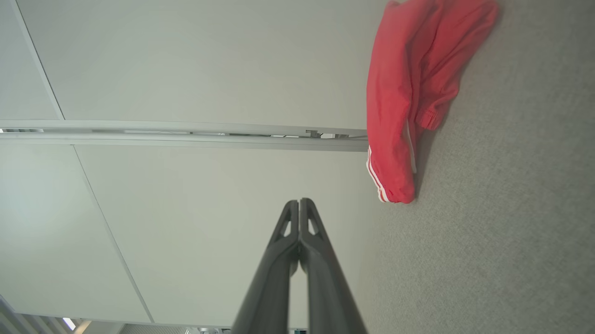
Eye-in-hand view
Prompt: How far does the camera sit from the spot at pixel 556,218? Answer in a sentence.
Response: The camera is 11.9 cm from the spot at pixel 556,218.

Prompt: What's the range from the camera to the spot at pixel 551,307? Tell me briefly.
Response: Depth: 12.2 cm.

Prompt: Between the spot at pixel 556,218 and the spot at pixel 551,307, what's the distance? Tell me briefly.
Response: Estimated: 5.2 cm.

